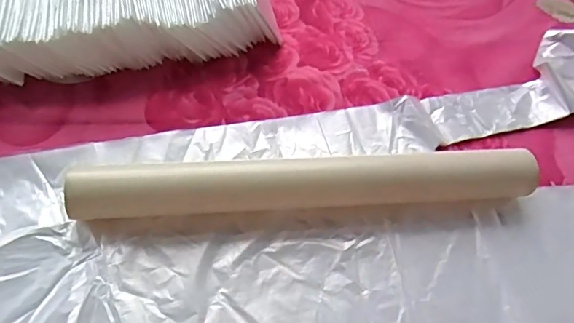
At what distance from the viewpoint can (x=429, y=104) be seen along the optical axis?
0.44m

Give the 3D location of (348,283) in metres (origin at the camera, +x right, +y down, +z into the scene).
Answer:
(0.045, 0.090, 0.346)

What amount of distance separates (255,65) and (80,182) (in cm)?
19.9

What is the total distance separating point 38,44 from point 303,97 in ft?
0.76

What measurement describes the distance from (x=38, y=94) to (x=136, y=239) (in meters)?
0.17

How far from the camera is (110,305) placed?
1.023 feet

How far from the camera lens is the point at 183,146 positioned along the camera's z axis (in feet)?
1.25

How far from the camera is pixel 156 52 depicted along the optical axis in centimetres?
41.0

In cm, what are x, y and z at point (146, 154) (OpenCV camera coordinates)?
(-11.5, -0.6, 37.1)

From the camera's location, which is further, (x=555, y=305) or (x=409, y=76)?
(x=409, y=76)

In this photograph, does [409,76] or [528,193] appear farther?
[409,76]

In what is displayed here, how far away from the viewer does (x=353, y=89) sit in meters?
0.44

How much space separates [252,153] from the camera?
0.39 metres

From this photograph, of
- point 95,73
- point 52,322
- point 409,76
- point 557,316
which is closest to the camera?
point 52,322

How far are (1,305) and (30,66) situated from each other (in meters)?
0.20

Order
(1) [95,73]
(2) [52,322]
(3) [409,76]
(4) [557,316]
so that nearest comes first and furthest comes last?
(2) [52,322] → (4) [557,316] → (1) [95,73] → (3) [409,76]

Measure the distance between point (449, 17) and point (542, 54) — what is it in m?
0.10

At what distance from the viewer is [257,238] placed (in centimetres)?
35.4

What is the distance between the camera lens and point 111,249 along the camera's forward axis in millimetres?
331

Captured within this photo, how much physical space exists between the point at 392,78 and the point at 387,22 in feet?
0.24

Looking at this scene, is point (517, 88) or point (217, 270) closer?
point (217, 270)

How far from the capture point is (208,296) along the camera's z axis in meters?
0.33

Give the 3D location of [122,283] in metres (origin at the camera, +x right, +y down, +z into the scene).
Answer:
(-0.116, 0.086, 0.320)
